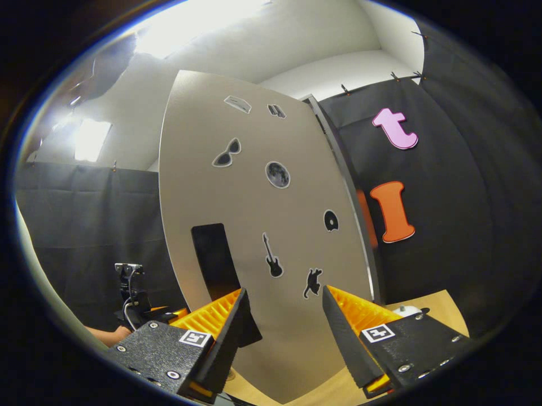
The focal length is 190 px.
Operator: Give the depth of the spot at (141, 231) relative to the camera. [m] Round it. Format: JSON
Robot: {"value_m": 0.91}
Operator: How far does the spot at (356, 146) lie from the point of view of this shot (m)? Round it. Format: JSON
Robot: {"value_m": 0.77}
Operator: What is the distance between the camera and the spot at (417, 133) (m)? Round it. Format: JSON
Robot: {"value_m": 0.60}
